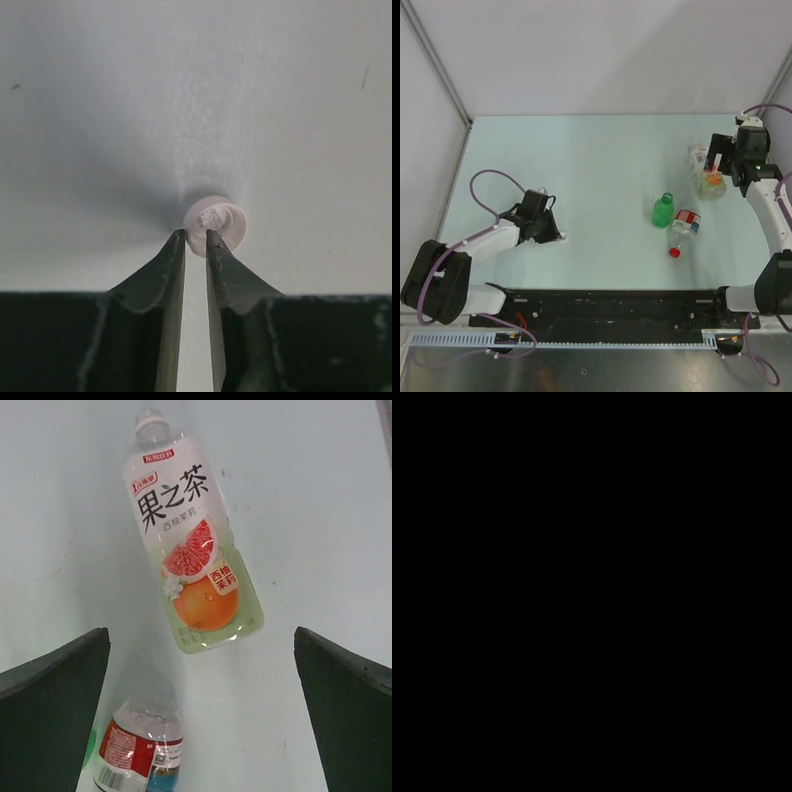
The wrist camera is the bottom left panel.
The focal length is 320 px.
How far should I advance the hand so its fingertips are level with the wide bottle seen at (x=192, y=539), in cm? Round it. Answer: Roughly 12 cm ahead of the tips.
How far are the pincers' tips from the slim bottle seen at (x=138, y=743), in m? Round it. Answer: About 0.18 m from the slim bottle seen at (x=138, y=743).
